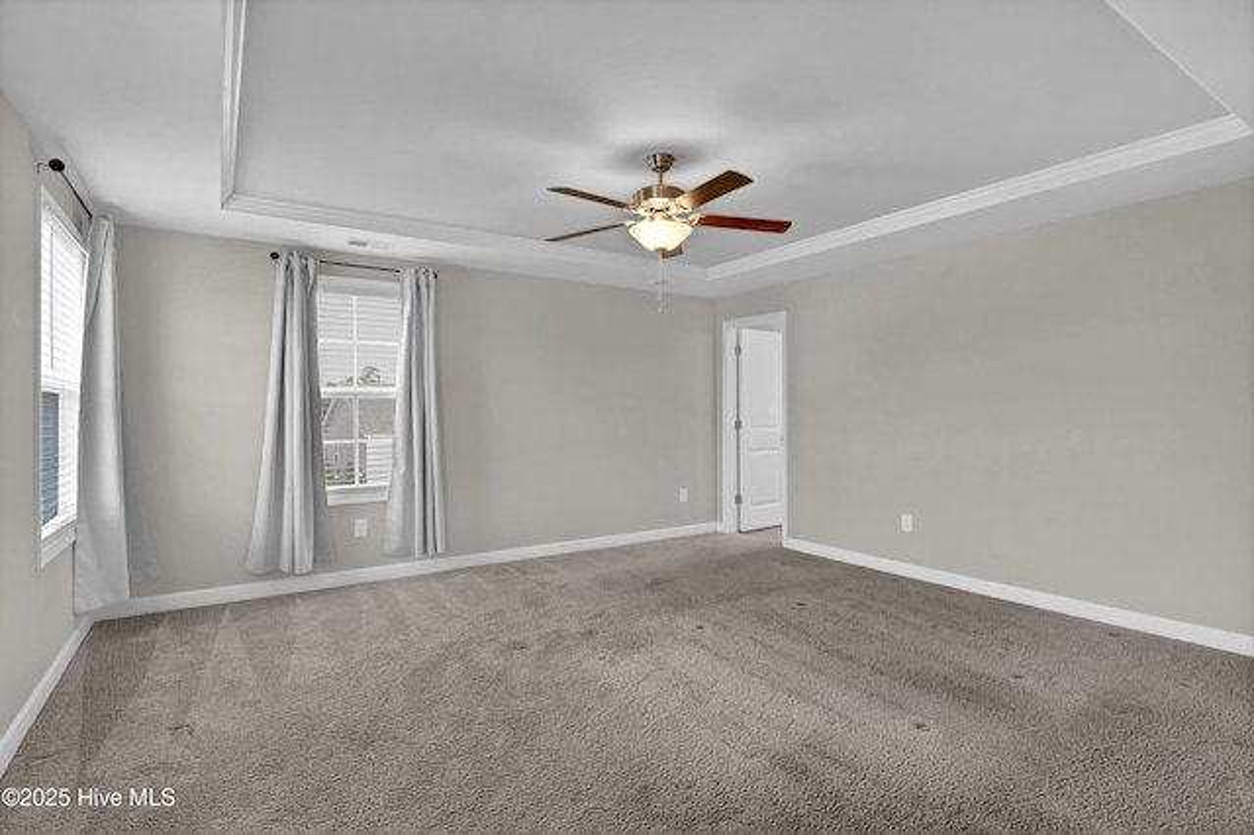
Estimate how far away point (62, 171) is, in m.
3.176
